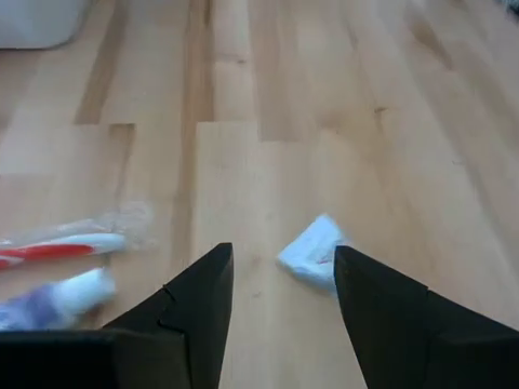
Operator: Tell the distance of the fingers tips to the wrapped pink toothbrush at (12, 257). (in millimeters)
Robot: Roughly 152 millimetres.
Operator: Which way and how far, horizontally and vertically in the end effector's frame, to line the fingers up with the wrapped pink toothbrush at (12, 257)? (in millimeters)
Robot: Left by 135 millimetres, down by 35 millimetres.
